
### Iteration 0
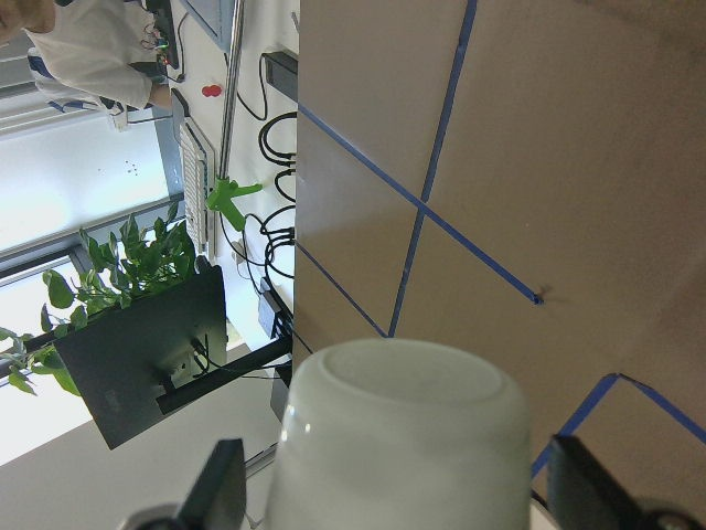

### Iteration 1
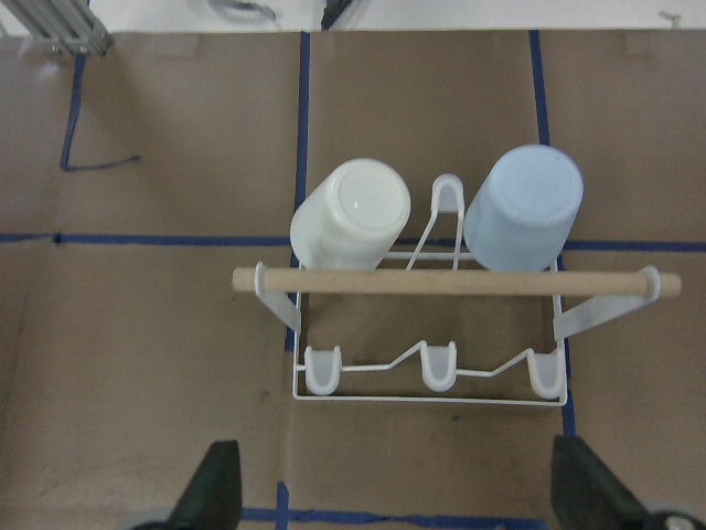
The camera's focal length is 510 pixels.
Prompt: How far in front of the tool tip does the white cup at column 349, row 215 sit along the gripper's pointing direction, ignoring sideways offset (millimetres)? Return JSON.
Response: {"estimate_mm": 160}

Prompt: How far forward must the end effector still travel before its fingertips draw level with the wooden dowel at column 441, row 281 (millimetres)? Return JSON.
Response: {"estimate_mm": 127}

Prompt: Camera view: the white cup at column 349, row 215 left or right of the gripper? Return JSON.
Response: {"estimate": "left"}

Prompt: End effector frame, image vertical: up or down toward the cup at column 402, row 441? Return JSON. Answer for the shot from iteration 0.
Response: {"estimate": "up"}

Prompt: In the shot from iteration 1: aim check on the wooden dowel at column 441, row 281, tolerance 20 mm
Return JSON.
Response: {"estimate": false}

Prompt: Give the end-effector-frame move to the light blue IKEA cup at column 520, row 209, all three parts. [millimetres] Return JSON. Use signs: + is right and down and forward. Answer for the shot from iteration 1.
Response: {"right_mm": 96, "down_mm": -79, "forward_mm": 182}

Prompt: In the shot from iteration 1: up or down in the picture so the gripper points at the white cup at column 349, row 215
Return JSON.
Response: {"estimate": "up"}

